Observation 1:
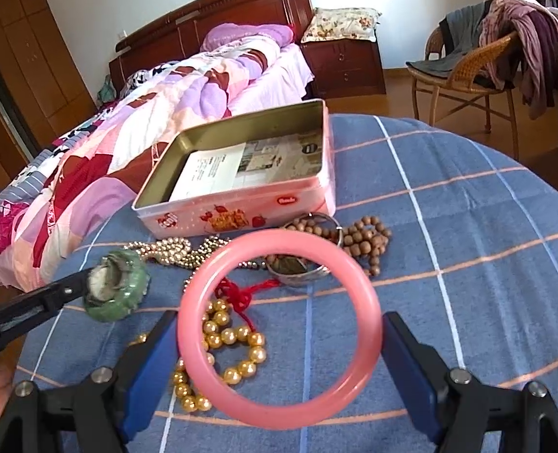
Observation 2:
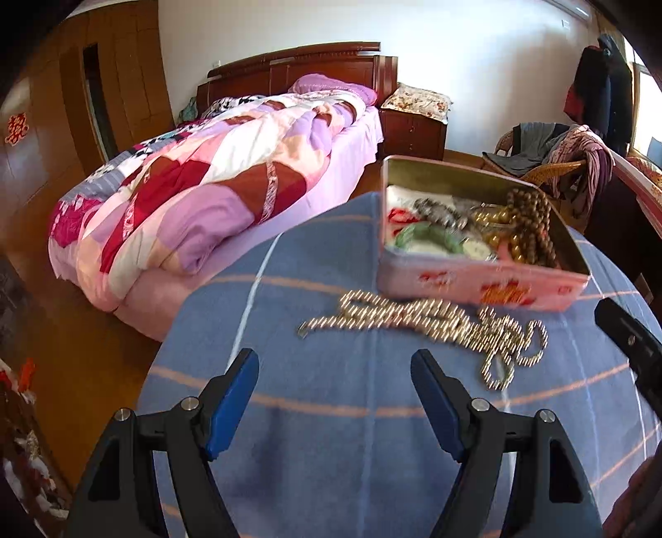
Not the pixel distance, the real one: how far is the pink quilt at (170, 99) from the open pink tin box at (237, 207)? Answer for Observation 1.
0.825 meters or so.
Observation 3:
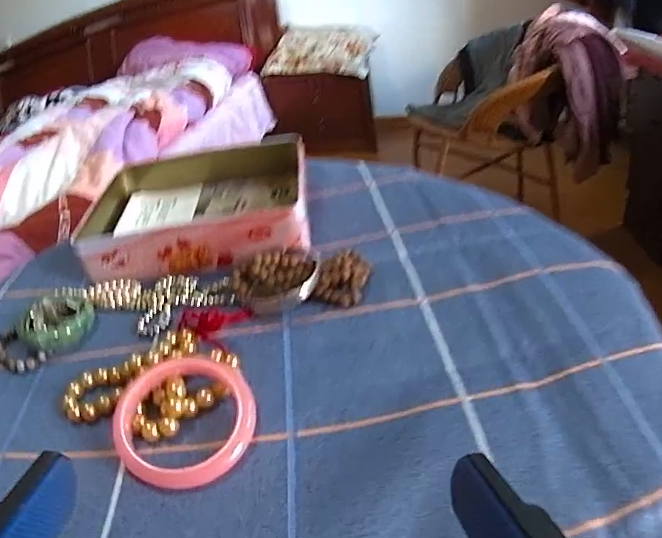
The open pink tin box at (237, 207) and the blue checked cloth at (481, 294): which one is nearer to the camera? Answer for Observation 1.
The blue checked cloth is nearer.
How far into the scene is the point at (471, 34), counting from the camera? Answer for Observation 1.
The point at (471, 34) sits about 0.900 meters away.
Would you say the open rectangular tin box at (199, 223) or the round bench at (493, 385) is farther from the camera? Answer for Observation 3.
The open rectangular tin box, I'd say.
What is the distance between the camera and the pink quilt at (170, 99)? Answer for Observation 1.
0.895 meters from the camera.
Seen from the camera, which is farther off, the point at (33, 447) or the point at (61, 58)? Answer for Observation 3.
The point at (61, 58) is deeper.
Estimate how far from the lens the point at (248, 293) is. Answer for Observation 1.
0.214 meters or so.
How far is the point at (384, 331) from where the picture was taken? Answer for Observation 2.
I'd say 0.173 meters.
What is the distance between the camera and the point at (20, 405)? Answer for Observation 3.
It's about 0.246 meters away.
